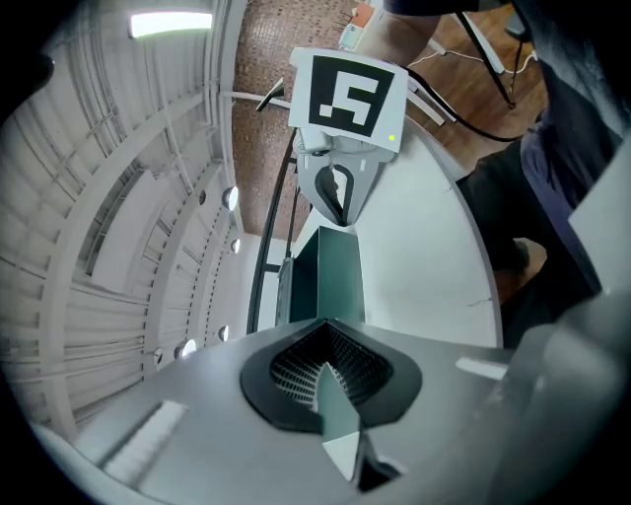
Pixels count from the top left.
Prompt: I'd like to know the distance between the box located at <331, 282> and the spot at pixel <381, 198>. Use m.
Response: about 0.113 metres

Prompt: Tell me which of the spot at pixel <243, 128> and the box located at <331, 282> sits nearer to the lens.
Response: the box located at <331, 282>

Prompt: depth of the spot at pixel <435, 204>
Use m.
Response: about 0.095 metres

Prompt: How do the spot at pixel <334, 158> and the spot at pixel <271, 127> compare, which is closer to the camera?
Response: the spot at pixel <334, 158>

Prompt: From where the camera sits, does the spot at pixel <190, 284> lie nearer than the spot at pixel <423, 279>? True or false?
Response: false

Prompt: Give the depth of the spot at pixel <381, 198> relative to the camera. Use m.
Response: about 0.161 metres

